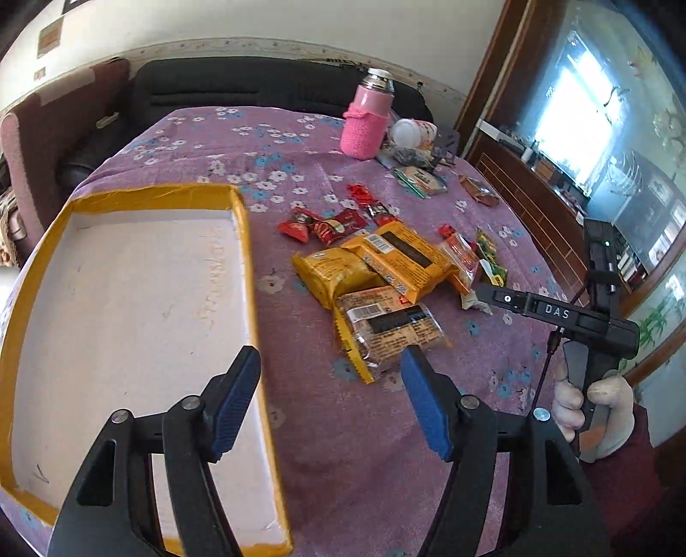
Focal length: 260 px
Weighing the spot at pixel 187,267 against the spot at pixel 160,317 for camera distance, the nearer is the spot at pixel 160,317.
Looking through the camera, the spot at pixel 201,321 is about 197 mm away.
The spot at pixel 398,318 and the spot at pixel 187,267 sit about 198 mm from each other.
From the spot at pixel 375,411 to the spot at pixel 201,321 it is 156 mm.
